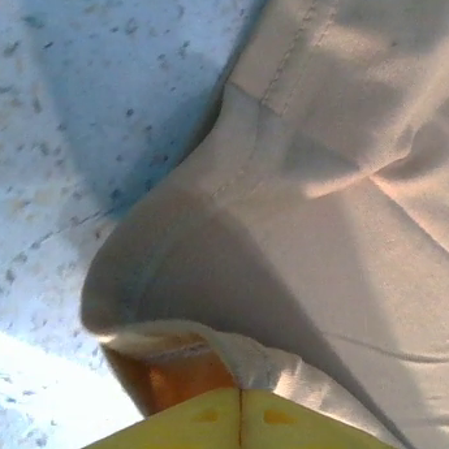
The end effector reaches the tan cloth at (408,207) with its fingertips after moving 5.4 centimeters right, 0.5 centimeters up and 8.5 centimeters forward.
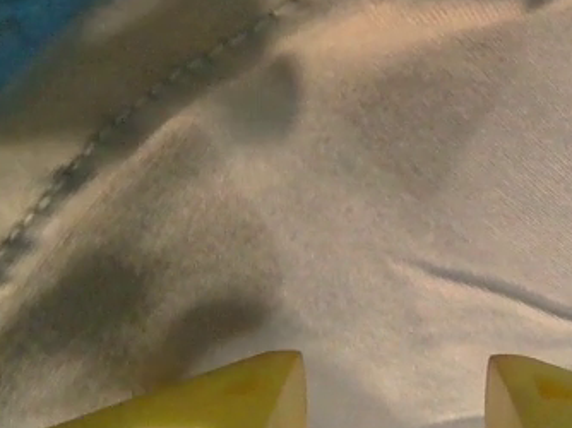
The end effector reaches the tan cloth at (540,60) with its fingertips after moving 2.2 centimeters right, 3.8 centimeters up and 3.0 centimeters forward.
